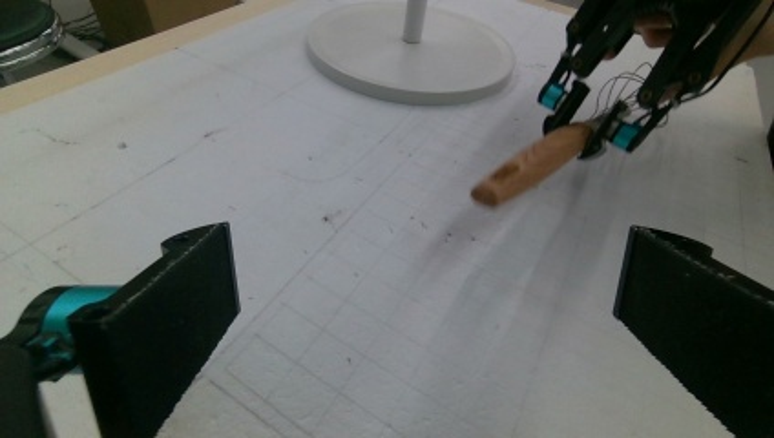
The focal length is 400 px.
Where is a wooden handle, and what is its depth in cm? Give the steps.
Location: (557, 148)
Opposite edges: (523, 149), (543, 180)
Size in the image = √((543 − 523)² + (180 − 149)²) = 37 px
Physical size ≈ 2.0 cm
Depth = focal length × physical size / size in the image = 400 × 2.0 / 37 = 21.6 cm
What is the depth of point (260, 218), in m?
0.23
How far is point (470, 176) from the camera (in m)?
0.28
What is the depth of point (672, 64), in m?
0.21
